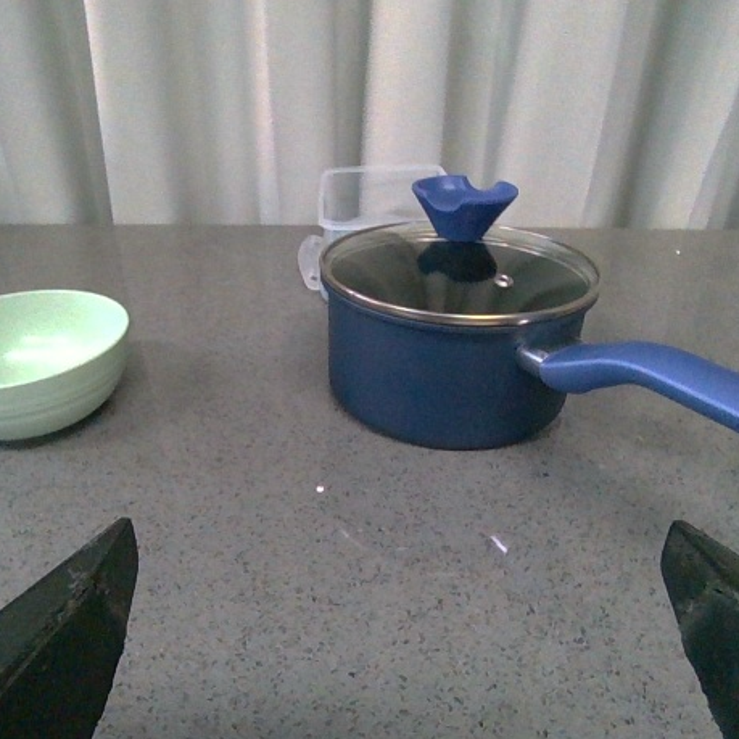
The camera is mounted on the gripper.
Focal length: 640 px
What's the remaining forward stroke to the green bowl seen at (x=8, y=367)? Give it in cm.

31.1 centimetres or so.

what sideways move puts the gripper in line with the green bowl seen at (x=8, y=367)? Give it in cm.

Approximately 23.3 centimetres left.

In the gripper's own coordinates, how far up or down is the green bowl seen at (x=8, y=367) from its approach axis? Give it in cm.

Move 13.5 centimetres down.

